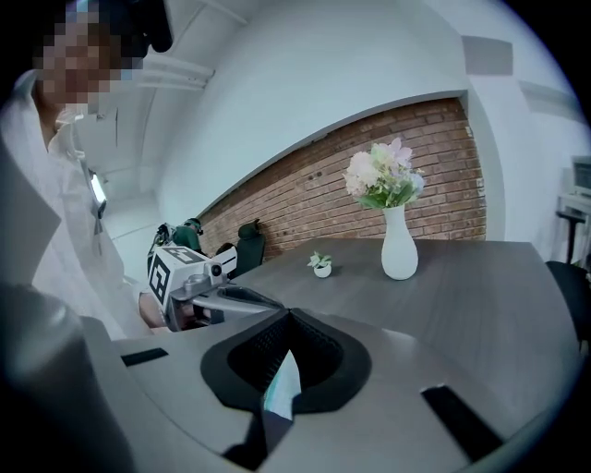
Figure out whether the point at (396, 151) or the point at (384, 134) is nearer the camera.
The point at (396, 151) is in front.
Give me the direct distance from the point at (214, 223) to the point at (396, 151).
Close to 203.6 centimetres.
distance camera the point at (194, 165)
The point at (194, 165) sits about 140.5 centimetres away.
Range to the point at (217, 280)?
Somewhere near 17.7 centimetres.
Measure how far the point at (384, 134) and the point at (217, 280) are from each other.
103.0 centimetres or so.
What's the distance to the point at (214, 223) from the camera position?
The point at (214, 223) sits about 179.1 centimetres away.
